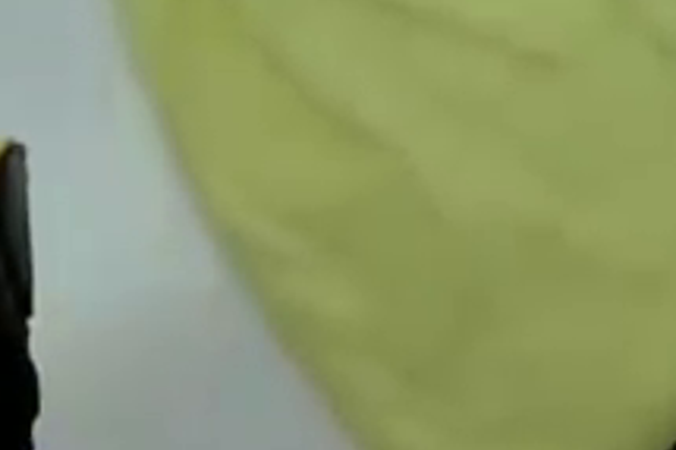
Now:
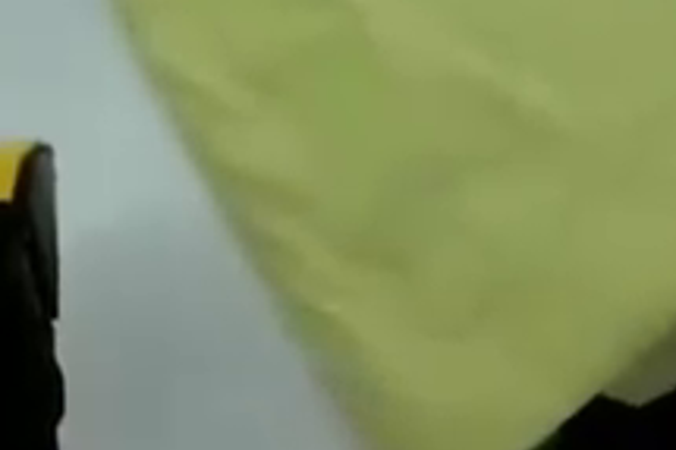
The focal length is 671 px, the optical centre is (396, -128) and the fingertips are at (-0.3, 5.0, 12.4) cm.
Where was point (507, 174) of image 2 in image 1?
[548, 300]
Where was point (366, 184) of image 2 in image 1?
[419, 322]
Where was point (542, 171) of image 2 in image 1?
[580, 294]
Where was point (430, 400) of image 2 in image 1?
out of view
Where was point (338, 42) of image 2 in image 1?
[389, 189]
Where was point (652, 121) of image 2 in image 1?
out of view
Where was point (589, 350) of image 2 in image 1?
[626, 447]
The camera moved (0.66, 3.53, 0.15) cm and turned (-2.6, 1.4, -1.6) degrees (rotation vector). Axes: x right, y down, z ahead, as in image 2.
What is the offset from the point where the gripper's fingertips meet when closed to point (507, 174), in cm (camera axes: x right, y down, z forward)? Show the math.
Same point in image 1: (548, 300)
Lens distortion: too large to triangulate
Depth ≈ 16.4 cm
Right of the camera ≈ 3.0 cm
Down from the camera ≈ 8.0 cm
Offset = (right, down, depth) − fingertips = (3.0, 8.0, 16.4) − (-0.3, 5.0, 12.4) = (3.3, 3.0, 4.0) cm
Between the fingers? no
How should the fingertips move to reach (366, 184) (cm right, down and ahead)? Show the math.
Same point in image 1: (419, 322)
Lens distortion: too large to triangulate
Depth ≈ 15.4 cm
Right of the camera ≈ -0.7 cm
Down from the camera ≈ 7.7 cm
Offset = (right, down, depth) − fingertips = (-0.7, 7.7, 15.4) − (-0.3, 5.0, 12.4) = (-0.4, 2.7, 3.0) cm
Between the fingers? no
